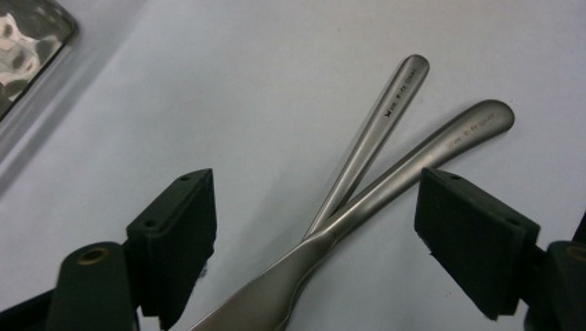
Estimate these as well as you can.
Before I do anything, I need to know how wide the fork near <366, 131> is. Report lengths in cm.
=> Maybe 1.1 cm.
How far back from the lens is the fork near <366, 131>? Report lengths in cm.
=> 14.6 cm or so.
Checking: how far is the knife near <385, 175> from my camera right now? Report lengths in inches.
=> 5.5 in or so.
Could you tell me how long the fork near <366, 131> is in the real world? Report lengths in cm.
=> 10.6 cm, roughly.
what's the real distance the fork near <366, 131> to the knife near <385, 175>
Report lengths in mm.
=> 23 mm or so.
